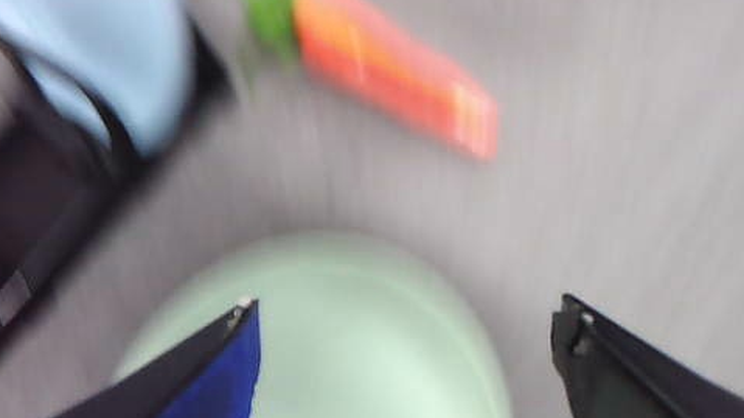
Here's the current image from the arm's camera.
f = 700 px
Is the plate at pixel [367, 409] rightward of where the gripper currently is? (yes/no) No.
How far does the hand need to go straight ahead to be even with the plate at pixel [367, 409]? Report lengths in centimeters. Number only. 17.3
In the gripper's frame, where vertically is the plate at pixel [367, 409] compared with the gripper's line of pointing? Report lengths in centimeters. down by 15.8
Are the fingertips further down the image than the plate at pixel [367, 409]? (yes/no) No.
